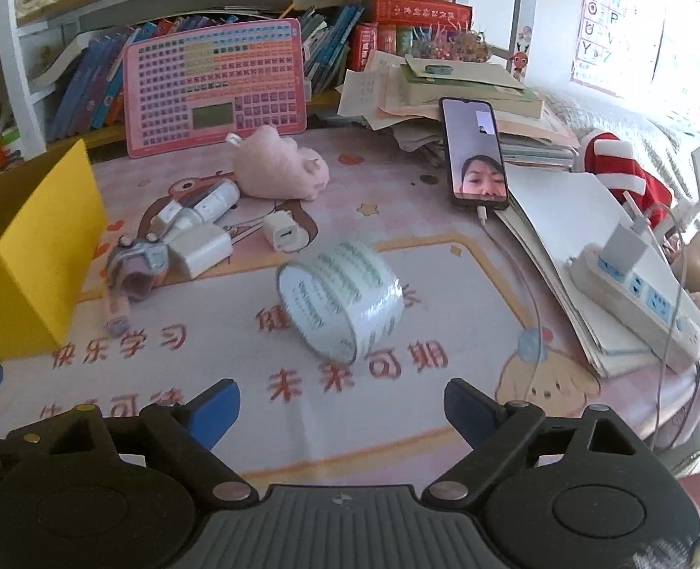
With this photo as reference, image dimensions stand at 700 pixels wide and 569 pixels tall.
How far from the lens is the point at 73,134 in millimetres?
560

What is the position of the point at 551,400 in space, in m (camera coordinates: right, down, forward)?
(0.159, 0.090, 0.249)

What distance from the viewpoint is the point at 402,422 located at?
0.24 m

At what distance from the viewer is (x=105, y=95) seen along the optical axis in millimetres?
536

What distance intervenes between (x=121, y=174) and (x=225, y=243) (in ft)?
1.10

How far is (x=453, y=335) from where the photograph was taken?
0.965 ft

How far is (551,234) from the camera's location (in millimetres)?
379

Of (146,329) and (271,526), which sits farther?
(146,329)

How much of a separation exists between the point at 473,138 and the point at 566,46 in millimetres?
880

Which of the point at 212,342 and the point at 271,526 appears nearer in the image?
the point at 271,526

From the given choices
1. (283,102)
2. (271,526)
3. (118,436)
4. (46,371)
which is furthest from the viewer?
(283,102)

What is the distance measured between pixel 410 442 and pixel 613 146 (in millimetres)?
875

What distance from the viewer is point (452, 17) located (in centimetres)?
60.3

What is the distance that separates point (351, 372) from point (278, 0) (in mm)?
779

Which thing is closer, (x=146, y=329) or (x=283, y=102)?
(x=146, y=329)

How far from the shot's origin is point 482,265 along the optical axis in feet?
1.18

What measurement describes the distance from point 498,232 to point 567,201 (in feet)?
0.48

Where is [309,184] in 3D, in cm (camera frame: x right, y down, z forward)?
(-4.5, -11.4, 41.1)

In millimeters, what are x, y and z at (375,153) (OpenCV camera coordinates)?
(40, -202, 545)

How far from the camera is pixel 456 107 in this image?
443mm

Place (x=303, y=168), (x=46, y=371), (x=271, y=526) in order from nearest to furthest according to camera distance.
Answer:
(x=271, y=526)
(x=46, y=371)
(x=303, y=168)

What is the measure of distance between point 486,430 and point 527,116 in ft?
1.71

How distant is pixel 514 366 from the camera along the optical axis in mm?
273
